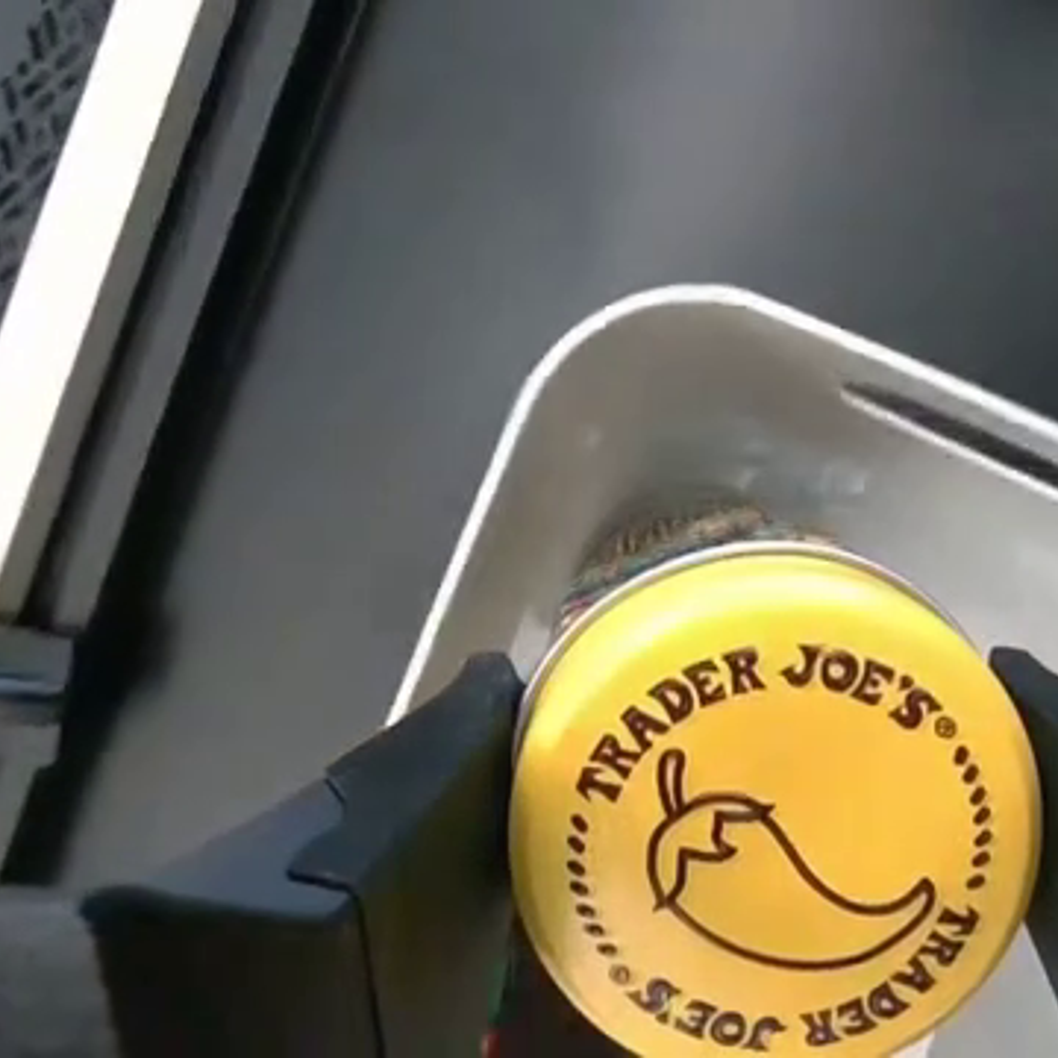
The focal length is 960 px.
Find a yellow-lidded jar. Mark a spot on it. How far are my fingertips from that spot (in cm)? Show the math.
Where the fingertips would meet: pixel (748, 713), depth ≈ 11.0 cm
Yellow-lidded jar: pixel (774, 809), depth ≈ 8.1 cm
Forward = object depth - fingertip depth = 8.1 - 11.0 = -2.9 cm
Right of the fingertips ≈ 0.0 cm
Down from the fingertips ≈ 0.3 cm
Total distance = sqrt(forward^2 + right^2 + down^2) = sqrt((-2.9)^2 + 0.0^2 + 0.3^2) = 2.9 cm
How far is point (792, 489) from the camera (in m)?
0.217
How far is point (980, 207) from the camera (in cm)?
22.0
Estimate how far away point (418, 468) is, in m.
0.227
